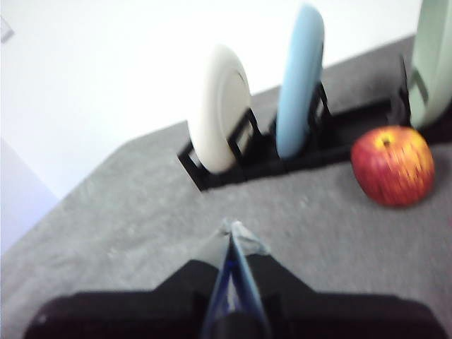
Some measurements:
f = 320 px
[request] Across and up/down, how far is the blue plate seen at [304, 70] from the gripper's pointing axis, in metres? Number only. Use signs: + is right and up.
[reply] (+0.080, +0.046)
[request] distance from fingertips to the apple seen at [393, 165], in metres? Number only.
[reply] 0.211
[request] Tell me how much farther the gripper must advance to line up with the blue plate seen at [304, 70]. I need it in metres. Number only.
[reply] 0.250
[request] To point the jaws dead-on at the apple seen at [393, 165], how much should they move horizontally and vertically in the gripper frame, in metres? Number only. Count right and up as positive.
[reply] (+0.144, -0.028)
